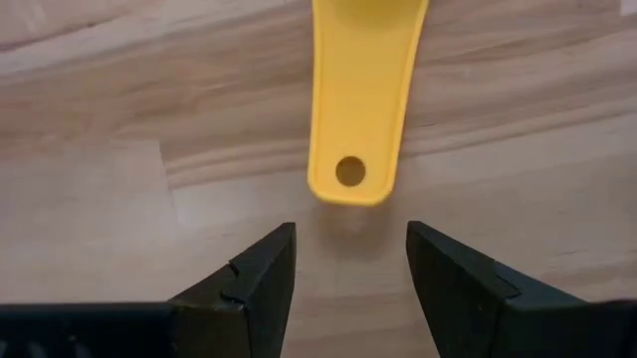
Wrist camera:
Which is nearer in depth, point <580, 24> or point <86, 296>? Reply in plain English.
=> Of point <580, 24> and point <86, 296>, nearest the camera position is point <580, 24>.
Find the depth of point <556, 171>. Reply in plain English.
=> The image puts point <556, 171> at a depth of 111 mm.
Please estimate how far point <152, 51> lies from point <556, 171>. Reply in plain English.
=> A straight line from point <152, 51> to point <556, 171> would be 157 mm long.
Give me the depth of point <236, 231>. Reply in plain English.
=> The depth of point <236, 231> is 130 mm.
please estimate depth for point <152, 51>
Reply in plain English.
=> Seen from the camera, point <152, 51> lies at a depth of 126 mm.
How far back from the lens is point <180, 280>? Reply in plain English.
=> Relative to the camera, point <180, 280> sits at a depth of 136 mm.
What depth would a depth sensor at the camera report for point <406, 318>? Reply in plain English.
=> Relative to the camera, point <406, 318> sits at a depth of 124 mm.
